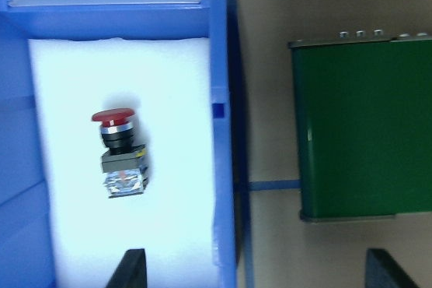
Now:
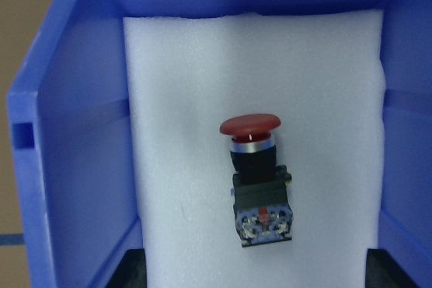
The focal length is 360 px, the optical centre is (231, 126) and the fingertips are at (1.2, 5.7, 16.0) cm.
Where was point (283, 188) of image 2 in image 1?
[135, 158]
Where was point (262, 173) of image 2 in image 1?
[123, 147]
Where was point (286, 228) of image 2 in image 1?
[139, 185]
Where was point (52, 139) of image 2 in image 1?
out of view
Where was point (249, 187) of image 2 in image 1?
[112, 157]
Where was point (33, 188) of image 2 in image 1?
out of view
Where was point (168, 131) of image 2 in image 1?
[63, 118]
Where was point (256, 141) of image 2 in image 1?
[116, 125]
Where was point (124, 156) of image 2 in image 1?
[30, 135]
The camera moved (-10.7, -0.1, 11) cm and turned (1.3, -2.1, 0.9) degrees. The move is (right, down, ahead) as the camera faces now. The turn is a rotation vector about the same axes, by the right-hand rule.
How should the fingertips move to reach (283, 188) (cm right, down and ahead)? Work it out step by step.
Same point in image 1: (135, 158)
Lens distortion: small
Corrected for the turn = (135, 158) rotated by (-1.3, 2.1, -0.9) degrees = (149, 167)
Disparity in x = 149 − 283 = -134 px
Pixels from centre = 149 − 231 = -82 px
Depth = (focal length × move right − pixels from centre × move ahead) ÷ disparity = (360 × (-10.7) − (-82) × 11) ÷ (-134) = (-3852 − (-902)) ÷ (-134) = -2950 ÷ (-134) = 22.0 cm
Right of the camera = (x − centre x) × depth ÷ focal length = (283 − 231) × 22.0 ÷ 360 = 3.2 cm
Down from the camera = (y − centre y) × depth ÷ focal length = (188 − 126) × 22.0 ÷ 360 = 3.8 cm
Offset = (right, down, depth) − fingertips = (3.2, 3.8, 22.0) − (1.2, 5.7, 16.0) = (2.0, -1.9, 6.0) cm
Between the fingers? no
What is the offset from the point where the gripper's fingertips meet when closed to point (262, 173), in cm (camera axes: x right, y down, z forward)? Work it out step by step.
Same point in image 1: (123, 147)
Lens distortion: small
Corrected for the turn = (123, 147) rotated by (-1.3, 2.1, -0.9) degrees = (137, 157)
Disparity in x = 137 − 262 = -125 px
Pixels from centre = 137 − 231 = -94 px
Depth = (focal length × move right − pixels from centre × move ahead) ÷ disparity = (360 × (-10.7) − (-94) × 11) ÷ (-125) = (-3852 − (-1034)) ÷ (-125) = -2818 ÷ (-125) = 22.5 cm
Right of the camera = (x − centre x) × depth ÷ focal length = (262 − 231) × 22.5 ÷ 360 = 1.9 cm
Down from the camera = (y − centre y) × depth ÷ focal length = (173 − 126) × 22.5 ÷ 360 = 2.9 cm
Offset = (right, down, depth) − fingertips = (1.9, 2.9, 22.5) − (1.2, 5.7, 16.0) = (0.7, -2.8, 6.5) cm
Between the fingers? no
